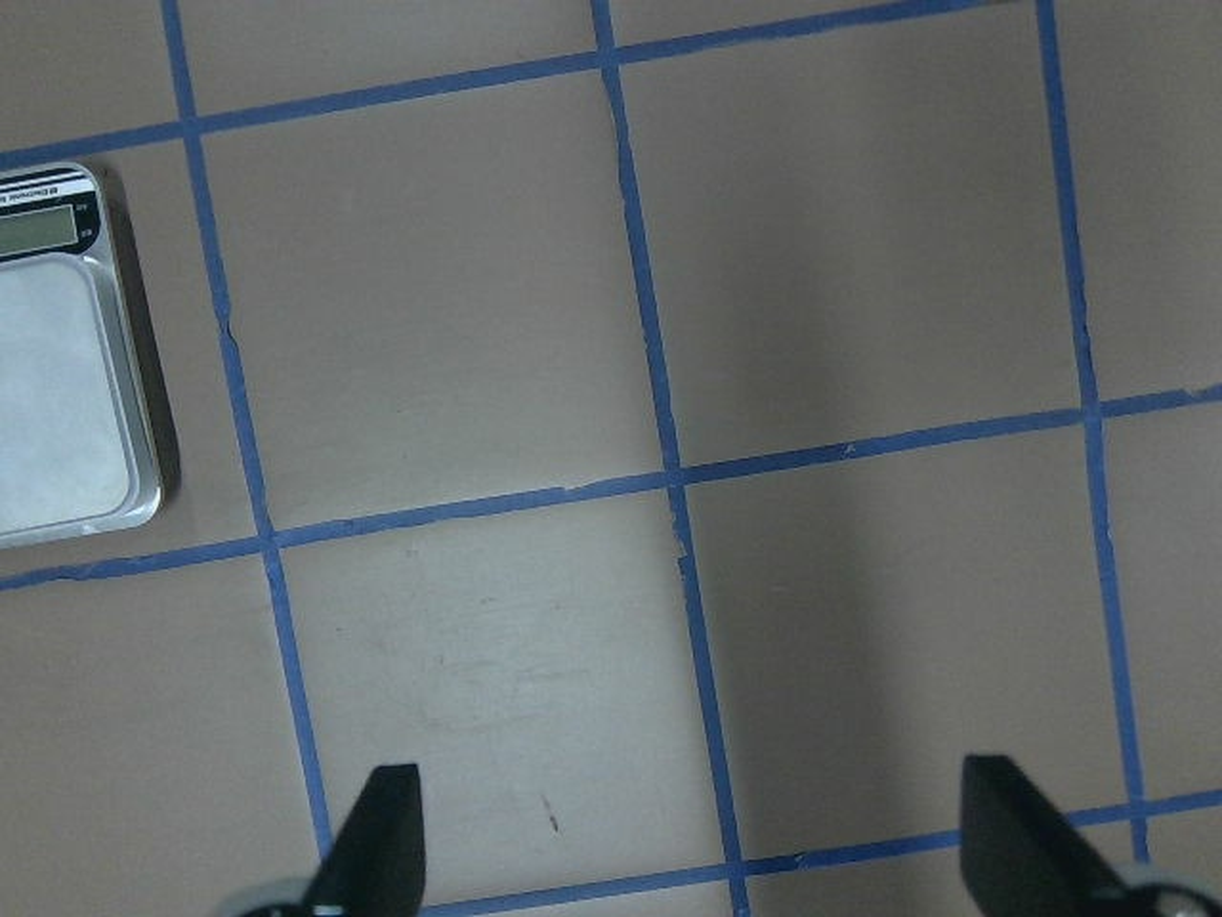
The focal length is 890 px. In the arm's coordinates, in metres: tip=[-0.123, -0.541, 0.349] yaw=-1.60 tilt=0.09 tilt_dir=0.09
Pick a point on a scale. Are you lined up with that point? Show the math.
Scale: at (79, 453)
Where the gripper would land: (649, 543)
Offset right in the picture: about -0.310 m
Offset up in the picture: about 0.059 m
Picture right, in the arm's axes = (cos(yaw), sin(yaw)) = (cos(-1.60), sin(-1.60)) = (-0.029, -1.000)
Picture up, in the arm's axes = (-sin(yaw), cos(yaw)) = (1.000, -0.029)
Move = offset right * picture right + offset up * picture up = -0.310 * (-0.029, -1.000) + 0.059 * (1.000, -0.029) = (0.068, 0.308) m
New position = tip + move = (-0.123, -0.541) + (0.068, 0.308) = (-0.055, -0.233) m
Length of the move = sqrt(0.068^2 + 0.308^2) = 0.315 m
Lined up (within 0.02 m)? 0.315 >= 0.02, so no
